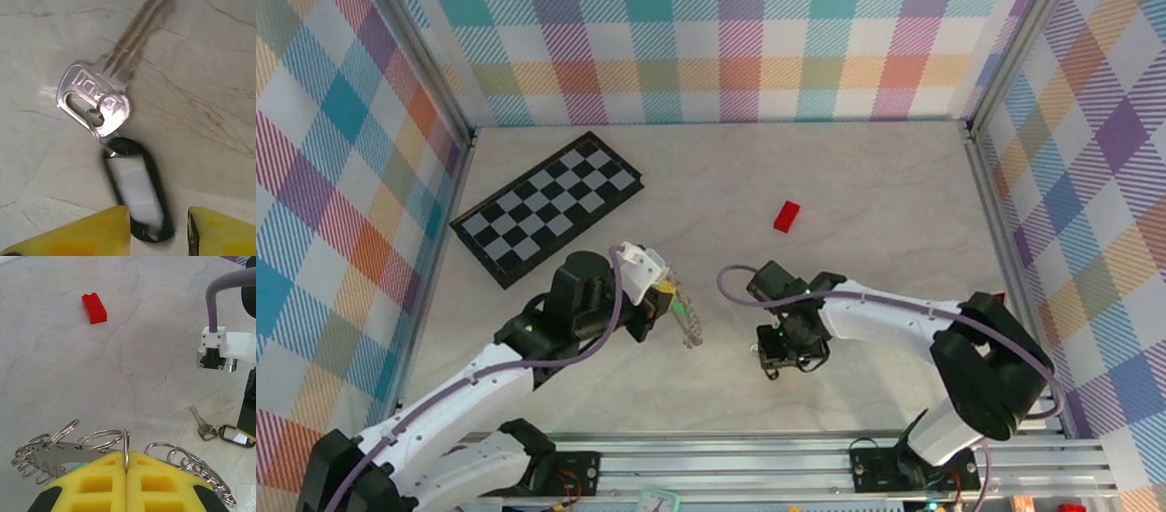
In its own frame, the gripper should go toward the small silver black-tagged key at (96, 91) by 0.021 m to the left and 0.036 m up.
